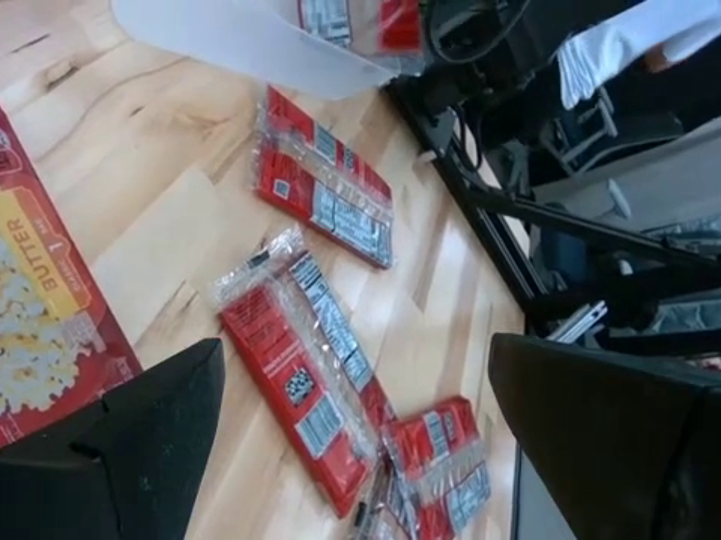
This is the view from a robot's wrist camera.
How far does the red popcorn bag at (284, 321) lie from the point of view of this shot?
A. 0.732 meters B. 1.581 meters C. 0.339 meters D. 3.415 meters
C
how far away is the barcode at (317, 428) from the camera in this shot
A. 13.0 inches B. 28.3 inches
A
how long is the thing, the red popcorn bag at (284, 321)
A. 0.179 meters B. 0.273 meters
A
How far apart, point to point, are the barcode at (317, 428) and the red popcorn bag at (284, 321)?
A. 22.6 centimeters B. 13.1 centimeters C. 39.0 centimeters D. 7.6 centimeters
D
